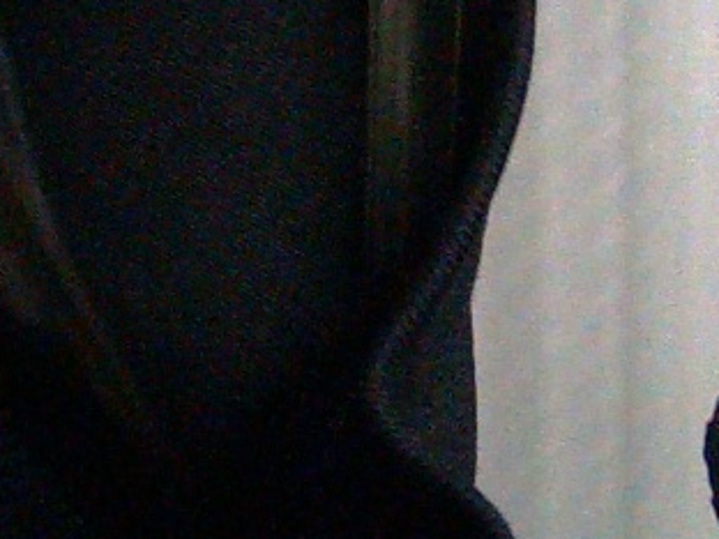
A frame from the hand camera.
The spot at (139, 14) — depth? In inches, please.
4.1 inches
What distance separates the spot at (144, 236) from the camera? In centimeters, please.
10.5 centimeters
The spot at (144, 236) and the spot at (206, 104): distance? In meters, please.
0.017 meters
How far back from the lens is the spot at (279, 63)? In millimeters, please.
110 millimeters
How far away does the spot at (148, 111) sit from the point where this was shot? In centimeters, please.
10.4 centimeters
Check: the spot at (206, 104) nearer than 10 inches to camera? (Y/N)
Y
